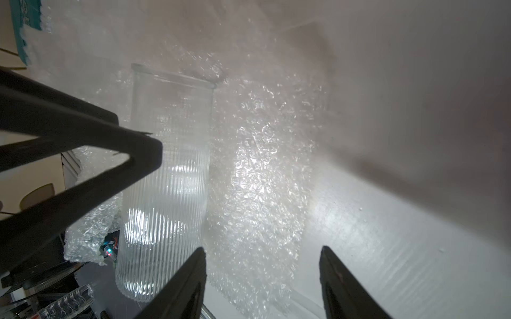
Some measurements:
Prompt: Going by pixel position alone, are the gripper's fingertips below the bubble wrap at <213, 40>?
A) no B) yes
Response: B

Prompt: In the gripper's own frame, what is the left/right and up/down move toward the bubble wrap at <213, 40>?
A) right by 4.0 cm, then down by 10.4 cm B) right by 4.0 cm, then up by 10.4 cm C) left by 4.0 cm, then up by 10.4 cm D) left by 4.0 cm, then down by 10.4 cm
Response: C

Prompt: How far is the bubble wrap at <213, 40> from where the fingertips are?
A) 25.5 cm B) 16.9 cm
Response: B

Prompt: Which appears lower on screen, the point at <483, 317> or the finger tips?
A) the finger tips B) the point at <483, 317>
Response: B

